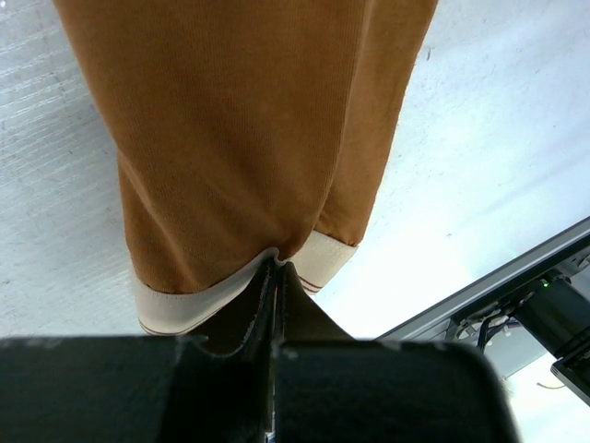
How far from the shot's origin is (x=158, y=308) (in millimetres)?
139

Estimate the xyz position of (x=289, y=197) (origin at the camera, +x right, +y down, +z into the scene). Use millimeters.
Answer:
(-1, -10, 131)

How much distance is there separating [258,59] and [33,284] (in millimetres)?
106

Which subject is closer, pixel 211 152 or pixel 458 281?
pixel 211 152

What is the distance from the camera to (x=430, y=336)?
345 millimetres

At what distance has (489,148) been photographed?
7.41 inches

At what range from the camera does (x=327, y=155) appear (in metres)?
0.127

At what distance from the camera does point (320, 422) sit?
29mm

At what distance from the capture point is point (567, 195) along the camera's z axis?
27.4 centimetres

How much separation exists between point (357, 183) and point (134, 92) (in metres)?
0.087

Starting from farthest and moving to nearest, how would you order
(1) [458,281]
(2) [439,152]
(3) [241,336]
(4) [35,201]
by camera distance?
(1) [458,281], (2) [439,152], (4) [35,201], (3) [241,336]

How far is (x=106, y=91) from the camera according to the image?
8.9 centimetres

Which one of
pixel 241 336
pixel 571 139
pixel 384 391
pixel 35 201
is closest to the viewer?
pixel 384 391

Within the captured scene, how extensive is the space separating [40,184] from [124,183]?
0.074 ft

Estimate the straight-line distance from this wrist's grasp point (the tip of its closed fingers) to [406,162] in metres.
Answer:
0.076

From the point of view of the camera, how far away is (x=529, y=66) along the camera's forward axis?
16.1 centimetres

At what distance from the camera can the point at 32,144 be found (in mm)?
96

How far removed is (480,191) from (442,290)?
105 mm

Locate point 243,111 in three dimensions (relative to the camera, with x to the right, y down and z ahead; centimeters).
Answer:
(-1.5, -3.4, 10.8)

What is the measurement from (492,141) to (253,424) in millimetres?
180

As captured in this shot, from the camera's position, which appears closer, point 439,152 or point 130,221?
point 130,221

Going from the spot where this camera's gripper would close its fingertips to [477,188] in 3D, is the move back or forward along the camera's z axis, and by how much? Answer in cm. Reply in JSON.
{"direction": "forward", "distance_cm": 6.0}

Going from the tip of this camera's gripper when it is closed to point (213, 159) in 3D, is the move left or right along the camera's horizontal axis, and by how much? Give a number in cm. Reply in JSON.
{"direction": "left", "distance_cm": 1.9}

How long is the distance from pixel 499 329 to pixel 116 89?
16.75 inches

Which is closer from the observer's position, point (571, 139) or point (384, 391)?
point (384, 391)

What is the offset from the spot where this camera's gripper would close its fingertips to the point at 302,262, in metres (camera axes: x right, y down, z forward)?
(0.009, 0.000, 0.017)

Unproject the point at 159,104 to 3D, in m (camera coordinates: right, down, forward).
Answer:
(-0.035, -0.032, 0.095)
